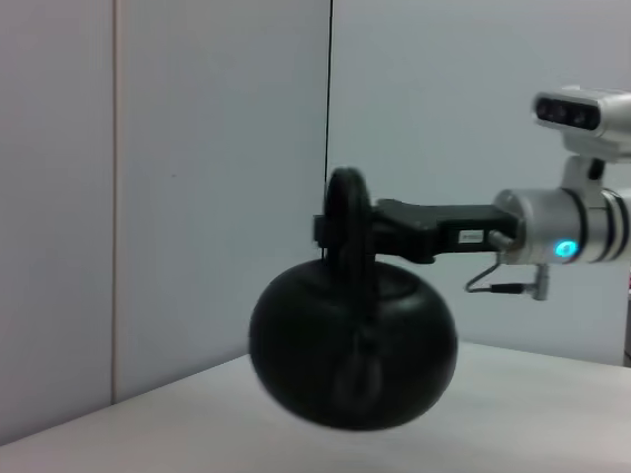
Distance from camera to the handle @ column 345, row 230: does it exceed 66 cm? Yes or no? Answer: no
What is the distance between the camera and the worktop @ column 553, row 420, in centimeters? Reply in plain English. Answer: Depth: 61.3 cm.
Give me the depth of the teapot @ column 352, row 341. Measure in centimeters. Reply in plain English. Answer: Close to 38.6 cm.
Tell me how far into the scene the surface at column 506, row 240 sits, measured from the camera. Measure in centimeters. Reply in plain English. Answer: About 46.0 cm.
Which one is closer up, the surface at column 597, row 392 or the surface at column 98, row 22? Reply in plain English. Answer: The surface at column 98, row 22, by the look of it.
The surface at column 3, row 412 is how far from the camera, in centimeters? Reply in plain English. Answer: Around 53.4 cm.
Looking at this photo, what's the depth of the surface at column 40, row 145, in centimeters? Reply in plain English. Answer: The surface at column 40, row 145 sits about 54.4 cm away.
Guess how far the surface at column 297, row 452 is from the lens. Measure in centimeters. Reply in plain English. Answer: The camera is 53.0 cm from the surface at column 297, row 452.
